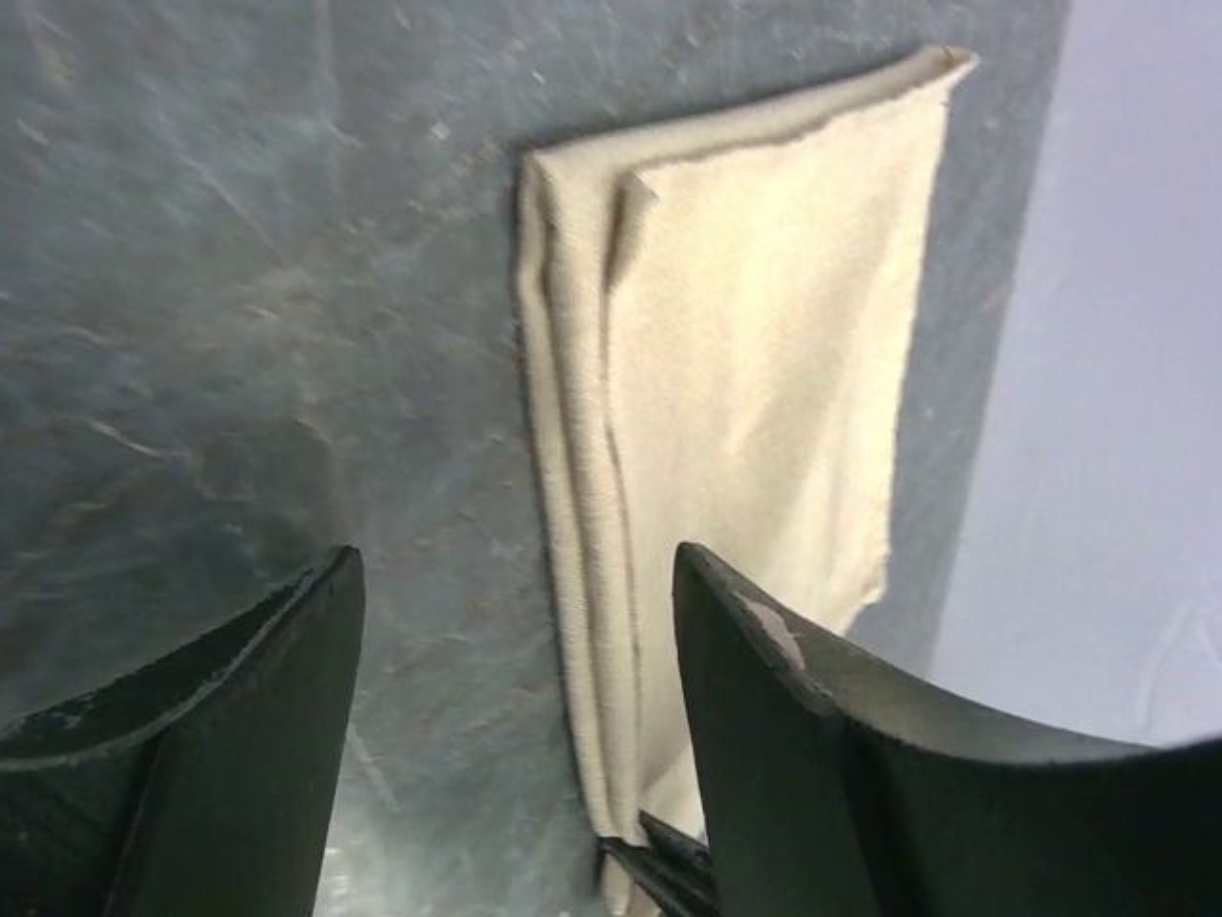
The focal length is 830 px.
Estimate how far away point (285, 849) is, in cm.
10.0
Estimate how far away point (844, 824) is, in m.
0.070
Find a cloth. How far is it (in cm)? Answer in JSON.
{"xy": [722, 230], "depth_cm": 21.3}
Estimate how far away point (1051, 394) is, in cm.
56.8
